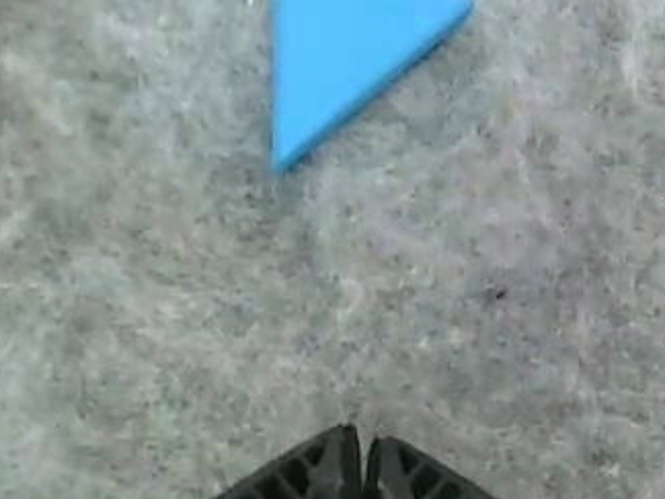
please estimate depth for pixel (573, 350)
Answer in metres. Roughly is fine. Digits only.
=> 0.17
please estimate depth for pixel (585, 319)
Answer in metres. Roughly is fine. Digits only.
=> 0.17
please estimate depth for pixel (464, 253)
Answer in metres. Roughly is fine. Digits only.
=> 0.17
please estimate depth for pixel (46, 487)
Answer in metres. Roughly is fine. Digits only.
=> 0.15
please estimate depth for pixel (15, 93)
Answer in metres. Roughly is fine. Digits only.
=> 0.16
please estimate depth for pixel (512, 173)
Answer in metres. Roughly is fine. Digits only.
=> 0.17
